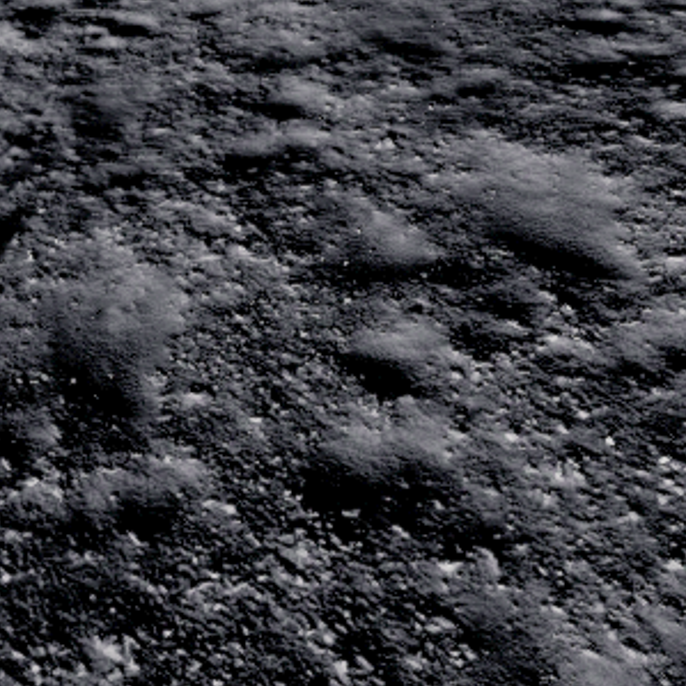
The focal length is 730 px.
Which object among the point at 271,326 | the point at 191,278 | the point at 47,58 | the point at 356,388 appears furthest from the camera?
the point at 47,58

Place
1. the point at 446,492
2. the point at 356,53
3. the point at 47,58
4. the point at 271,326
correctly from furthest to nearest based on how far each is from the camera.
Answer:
the point at 47,58
the point at 356,53
the point at 271,326
the point at 446,492

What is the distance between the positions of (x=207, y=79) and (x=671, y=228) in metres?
5.97

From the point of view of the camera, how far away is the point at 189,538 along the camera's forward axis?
519 centimetres

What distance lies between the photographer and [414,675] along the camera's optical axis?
4.51 metres

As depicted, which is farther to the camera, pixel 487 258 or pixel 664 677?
pixel 487 258

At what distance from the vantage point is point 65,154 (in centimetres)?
845

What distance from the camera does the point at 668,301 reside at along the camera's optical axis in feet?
19.7

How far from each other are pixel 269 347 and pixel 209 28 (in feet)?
20.6

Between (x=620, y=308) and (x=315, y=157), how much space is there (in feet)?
11.6

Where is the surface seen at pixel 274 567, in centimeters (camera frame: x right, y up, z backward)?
(-46, -140, -500)

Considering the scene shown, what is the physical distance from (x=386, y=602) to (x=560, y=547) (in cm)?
114

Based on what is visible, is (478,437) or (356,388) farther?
(356,388)

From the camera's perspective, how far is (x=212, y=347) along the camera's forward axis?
20.6 ft

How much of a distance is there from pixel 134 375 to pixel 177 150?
10.6 feet

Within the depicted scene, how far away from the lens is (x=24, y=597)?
16.5ft

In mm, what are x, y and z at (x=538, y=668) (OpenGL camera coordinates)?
(1063, -1752, -4475)

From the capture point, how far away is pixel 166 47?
395 inches

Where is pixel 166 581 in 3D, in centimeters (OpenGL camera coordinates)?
(-116, -150, -501)

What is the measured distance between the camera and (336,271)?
22.0ft

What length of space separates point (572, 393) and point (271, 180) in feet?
12.5

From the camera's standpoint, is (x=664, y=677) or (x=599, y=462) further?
(x=599, y=462)

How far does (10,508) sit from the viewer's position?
5483mm
